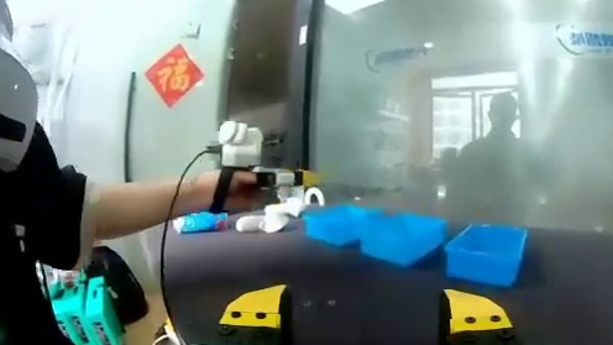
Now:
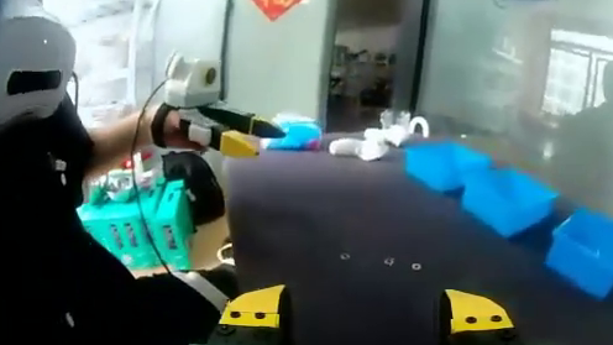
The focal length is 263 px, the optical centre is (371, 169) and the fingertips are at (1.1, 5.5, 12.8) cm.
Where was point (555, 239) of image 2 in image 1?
[449, 253]
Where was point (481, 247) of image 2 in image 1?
[387, 278]
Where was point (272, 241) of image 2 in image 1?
[204, 309]
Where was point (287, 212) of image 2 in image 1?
[213, 281]
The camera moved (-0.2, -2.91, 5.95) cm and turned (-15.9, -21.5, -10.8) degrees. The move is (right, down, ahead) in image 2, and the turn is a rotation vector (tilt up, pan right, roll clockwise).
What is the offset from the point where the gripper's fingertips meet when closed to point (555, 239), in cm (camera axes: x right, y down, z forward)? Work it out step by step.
Same point in image 1: (449, 253)
Lens distortion: too large to triangulate
Depth by eye ≈ 27.0 cm
Right of the camera ≈ 23.8 cm
Down from the camera ≈ 9.1 cm
Offset = (right, down, depth) - fingertips = (23.8, 9.1, 27.0) - (1.1, 5.5, 12.8) = (22.7, 3.6, 14.2) cm
Would closing now pinch that exact spot? no
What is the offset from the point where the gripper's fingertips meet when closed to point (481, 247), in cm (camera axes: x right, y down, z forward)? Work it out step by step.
Same point in image 1: (387, 278)
Lens distortion: noticeable, but triangulation still works here
With the camera's turn undone = (387, 278) rotated by (15.9, 21.5, 10.8) degrees = (473, 215)
Parallax in y = 215 - 247 = -32 px
Pixels from centre = 215 - 169 = 46 px
Depth = (focal length * move down - pixels from centre * move ahead) / parallax = (263 * (-2.91) - 46 * 5.95) / (-32) = (-765.33 - 273.7) / (-32) = -1039.03 / (-32) = 32.5 cm
Right of the camera ≈ 15.0 cm
Down from the camera ≈ 10.7 cm
Offset = (right, down, depth) - fingertips = (15.0, 10.7, 32.5) - (1.1, 5.5, 12.8) = (13.9, 5.2, 19.7) cm
Would closing now pinch that exact spot? no
